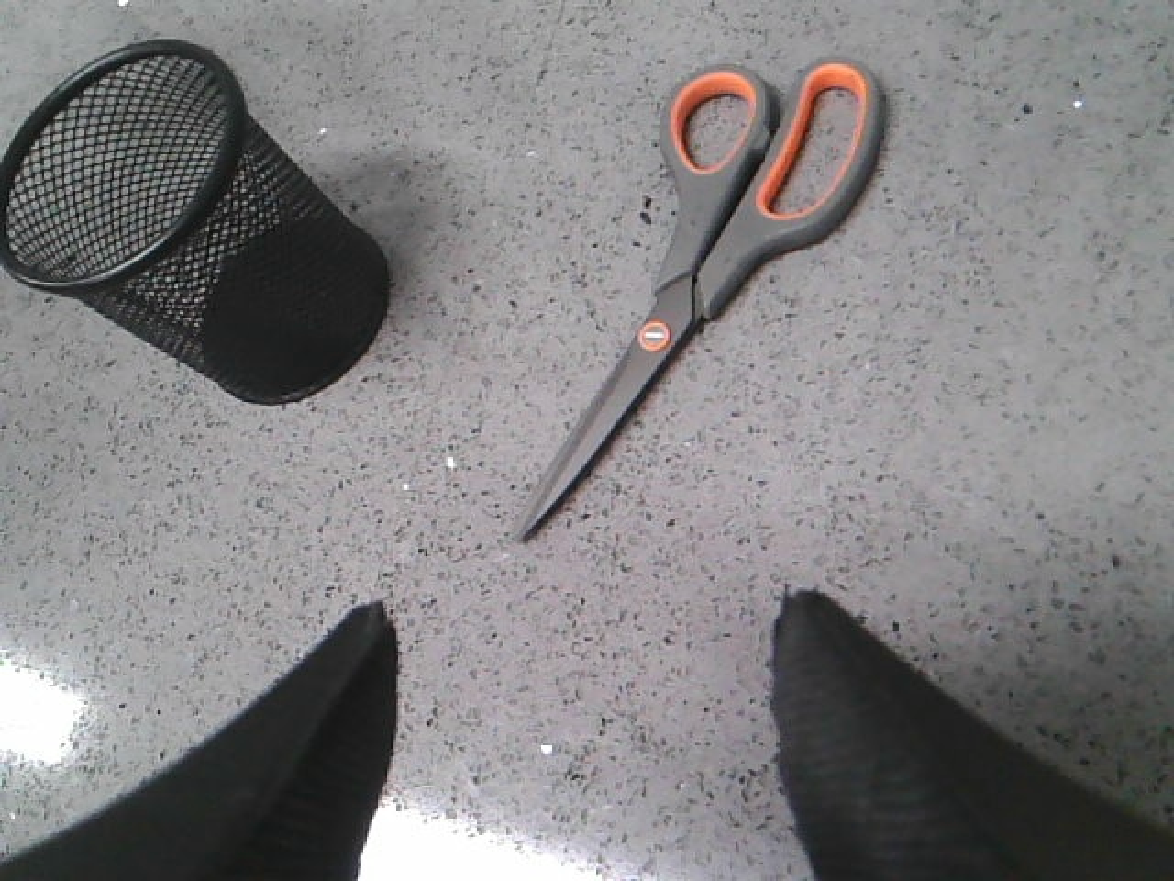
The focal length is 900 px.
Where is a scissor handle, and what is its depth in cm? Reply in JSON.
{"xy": [760, 234], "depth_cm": 29.5}
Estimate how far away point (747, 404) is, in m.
0.286
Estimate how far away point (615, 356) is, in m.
0.306
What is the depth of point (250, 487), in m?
0.329
